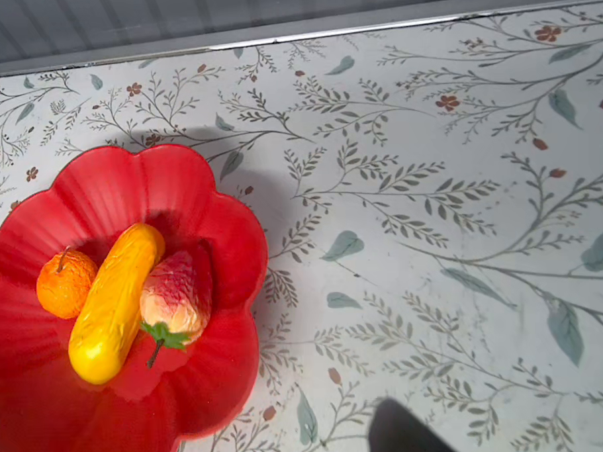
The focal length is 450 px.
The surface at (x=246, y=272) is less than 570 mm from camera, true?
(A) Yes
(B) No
(A)
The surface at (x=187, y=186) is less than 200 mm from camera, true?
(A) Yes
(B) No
(B)
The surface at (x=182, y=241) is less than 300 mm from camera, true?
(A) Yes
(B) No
(B)
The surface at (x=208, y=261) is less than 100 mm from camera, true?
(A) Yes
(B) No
(B)
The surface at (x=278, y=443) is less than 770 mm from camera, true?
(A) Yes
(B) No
(A)
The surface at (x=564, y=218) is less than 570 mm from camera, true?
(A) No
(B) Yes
(B)
